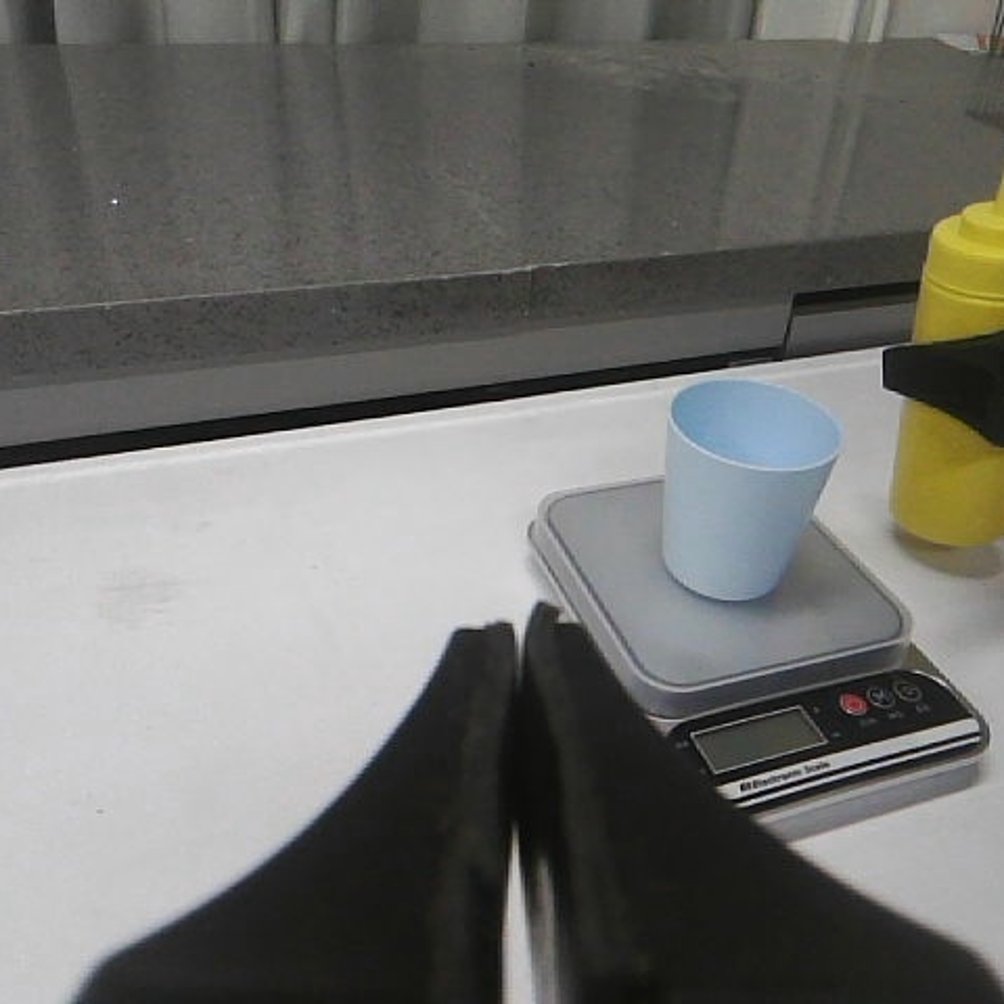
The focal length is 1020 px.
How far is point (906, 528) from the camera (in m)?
0.551
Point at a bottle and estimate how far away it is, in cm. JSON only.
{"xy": [996, 270], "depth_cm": 46.1}
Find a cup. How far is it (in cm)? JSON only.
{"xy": [720, 517], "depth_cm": 44.1}
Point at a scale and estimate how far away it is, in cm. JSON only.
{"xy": [800, 699], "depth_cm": 44.6}
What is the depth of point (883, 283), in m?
0.749
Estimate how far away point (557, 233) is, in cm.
68.4
